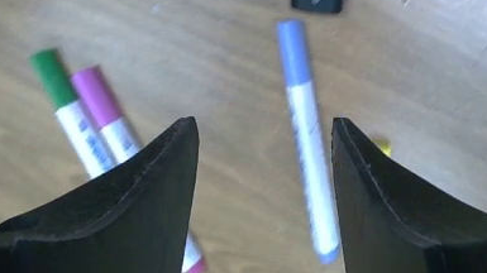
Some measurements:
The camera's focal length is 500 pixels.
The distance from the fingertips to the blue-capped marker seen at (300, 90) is nine centimetres.
